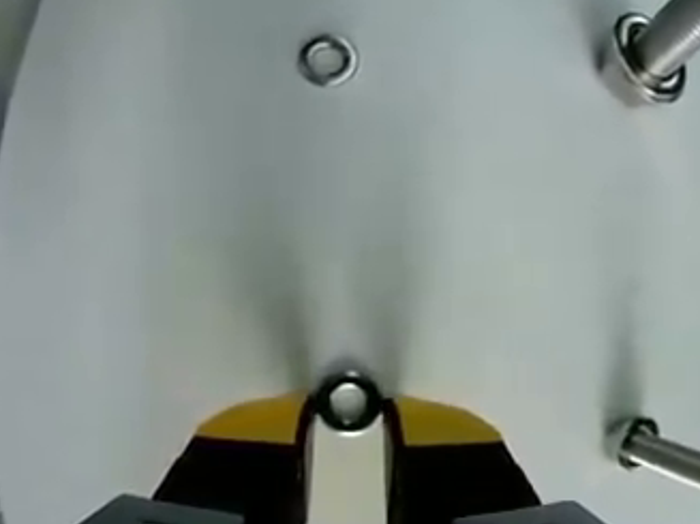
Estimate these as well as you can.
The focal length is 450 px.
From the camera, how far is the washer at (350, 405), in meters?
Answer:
The washer at (350, 405) sits about 0.128 m away.
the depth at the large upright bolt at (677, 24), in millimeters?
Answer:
About 102 mm from the camera.
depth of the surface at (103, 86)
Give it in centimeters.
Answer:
13.8 cm from the camera.
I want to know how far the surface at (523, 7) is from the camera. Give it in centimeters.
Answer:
I'd say 14.5 cm.
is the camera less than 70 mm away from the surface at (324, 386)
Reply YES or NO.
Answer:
NO
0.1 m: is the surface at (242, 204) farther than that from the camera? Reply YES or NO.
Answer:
YES
